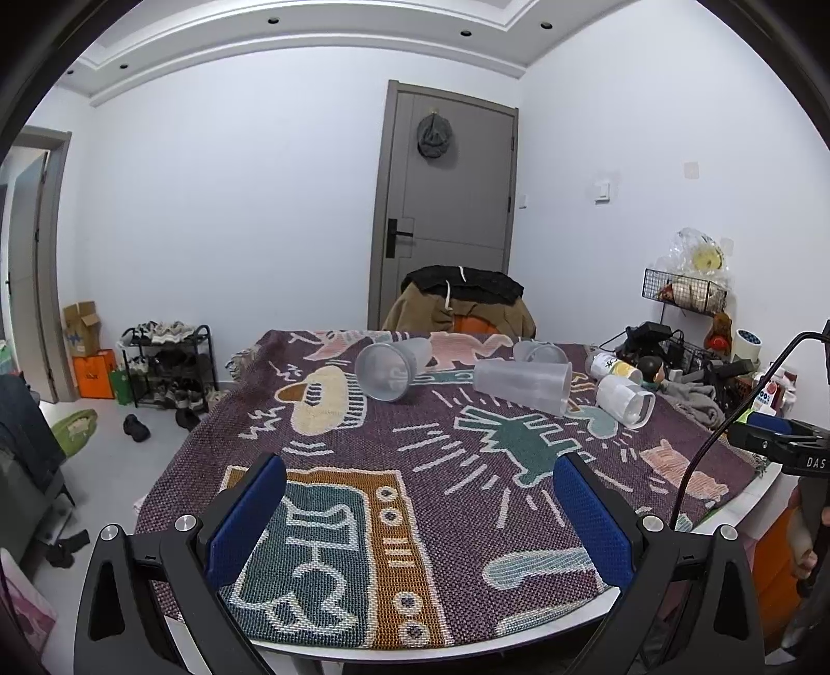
### gripper aperture needed for the frosted plastic cup at (387,368)?
8.2cm

### Identify whichever of the patterned blanket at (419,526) and the frosted plastic cup at (387,368) lies farther from the camera.
The frosted plastic cup

### Using depth, how far is the frosted plastic cup at (387,368) from the patterned blanket at (419,526)?
25.0cm

